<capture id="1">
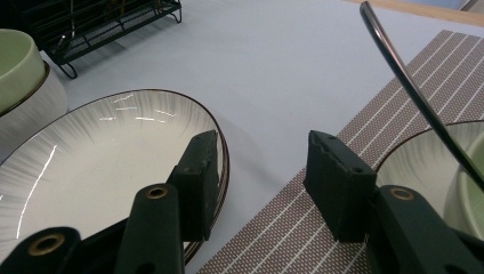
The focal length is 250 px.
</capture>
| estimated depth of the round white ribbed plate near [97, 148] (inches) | 8.8 |
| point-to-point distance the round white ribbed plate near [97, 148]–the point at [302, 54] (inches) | 9.7 |
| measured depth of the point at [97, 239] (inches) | 2.5 |
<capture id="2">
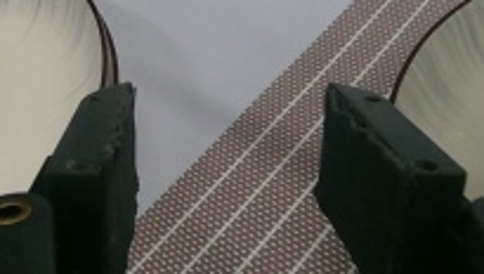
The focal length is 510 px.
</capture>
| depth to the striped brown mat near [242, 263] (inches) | 6.4 |
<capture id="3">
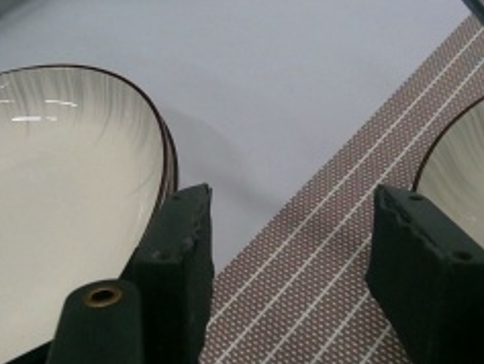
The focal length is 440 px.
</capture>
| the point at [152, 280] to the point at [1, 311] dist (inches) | 5.1 |
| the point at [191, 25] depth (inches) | 12.2 |
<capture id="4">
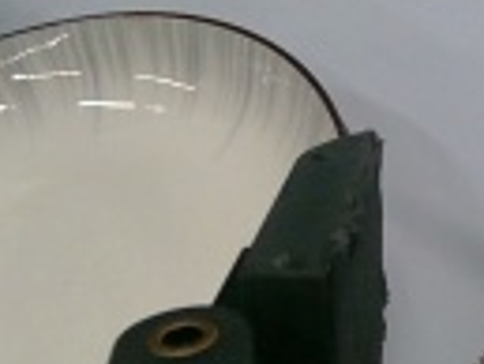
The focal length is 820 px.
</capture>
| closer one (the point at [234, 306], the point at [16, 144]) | point at [234, 306] |
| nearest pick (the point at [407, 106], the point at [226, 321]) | point at [226, 321] |
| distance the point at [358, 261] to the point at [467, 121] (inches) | 6.4 |
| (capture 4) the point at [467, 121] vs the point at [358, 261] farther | point at [467, 121] |
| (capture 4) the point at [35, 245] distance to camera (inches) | 9.6 |
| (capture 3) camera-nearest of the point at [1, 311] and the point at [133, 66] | point at [1, 311] |
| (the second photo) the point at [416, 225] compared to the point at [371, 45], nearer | point at [416, 225] |
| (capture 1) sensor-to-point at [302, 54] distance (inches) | 11.9 |
